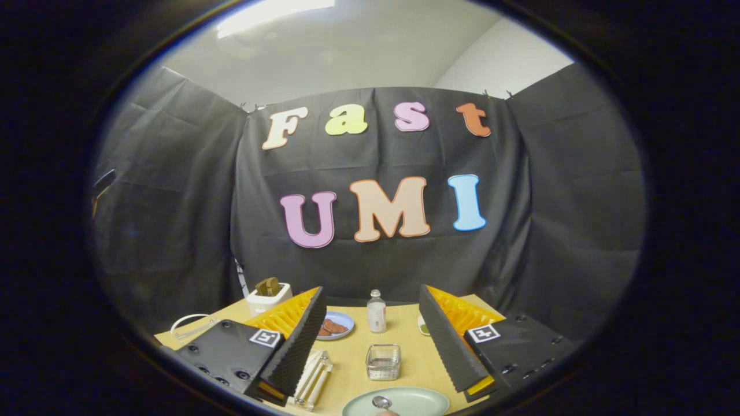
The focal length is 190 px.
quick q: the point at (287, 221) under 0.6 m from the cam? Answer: no
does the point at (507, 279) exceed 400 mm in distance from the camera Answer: yes
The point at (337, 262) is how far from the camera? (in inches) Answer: About 33.6 in from the camera.
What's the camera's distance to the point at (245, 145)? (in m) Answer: The camera is 0.944 m from the point at (245, 145).
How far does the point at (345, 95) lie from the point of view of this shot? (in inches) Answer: Estimated at 38.5 in.
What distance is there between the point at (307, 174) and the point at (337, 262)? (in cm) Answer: I'd say 51.7 cm.
